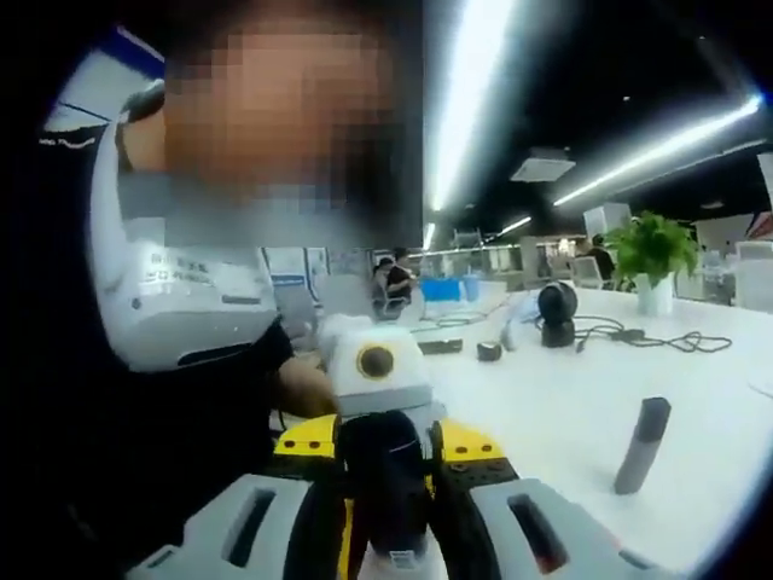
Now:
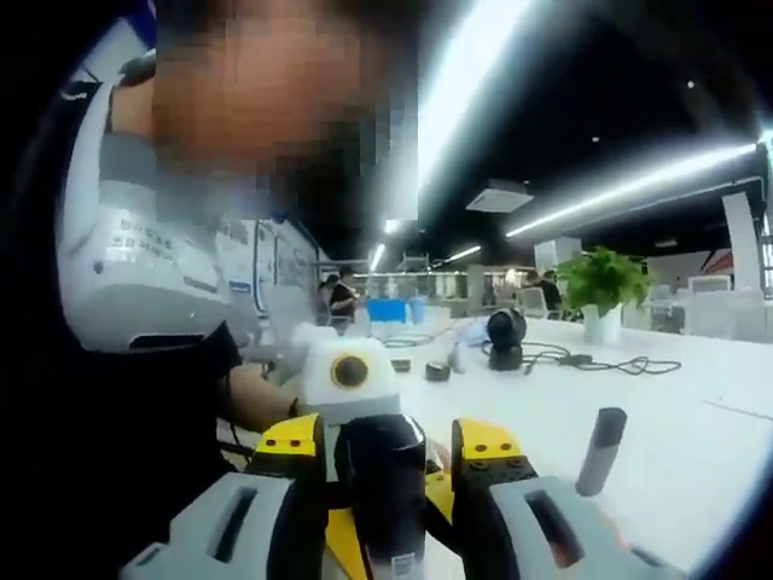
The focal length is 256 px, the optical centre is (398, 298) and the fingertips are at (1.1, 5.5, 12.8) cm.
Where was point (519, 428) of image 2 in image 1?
[565, 412]
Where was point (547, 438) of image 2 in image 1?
[594, 423]
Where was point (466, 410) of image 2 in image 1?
[514, 392]
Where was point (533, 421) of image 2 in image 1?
[580, 404]
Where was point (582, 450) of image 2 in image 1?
[627, 439]
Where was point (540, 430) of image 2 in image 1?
[588, 415]
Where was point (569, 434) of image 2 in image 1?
[615, 420]
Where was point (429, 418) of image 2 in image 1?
[476, 401]
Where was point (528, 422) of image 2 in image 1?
[576, 405]
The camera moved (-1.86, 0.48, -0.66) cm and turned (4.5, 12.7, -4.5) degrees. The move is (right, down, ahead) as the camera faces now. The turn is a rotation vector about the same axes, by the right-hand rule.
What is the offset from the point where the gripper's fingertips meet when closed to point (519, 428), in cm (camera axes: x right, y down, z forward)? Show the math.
Match in image 1: (565, 412)
Lens distortion: too large to triangulate
Estimated depth ~ 27.1 cm
Right of the camera ~ 15.6 cm
Down from the camera ~ 16.7 cm
Offset = (right, down, depth) - fingertips = (15.6, 16.7, 27.1) - (1.1, 5.5, 12.8) = (14.5, 11.2, 14.3) cm
Between the fingers? no
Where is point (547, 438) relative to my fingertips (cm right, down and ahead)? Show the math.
Match in image 1: (594, 423)
Lens distortion: too large to triangulate
Estimated depth ~ 23.4 cm
Right of the camera ~ 17.9 cm
Down from the camera ~ 16.8 cm
Offset = (right, down, depth) - fingertips = (17.9, 16.8, 23.4) - (1.1, 5.5, 12.8) = (16.8, 11.3, 10.6) cm
Between the fingers? no
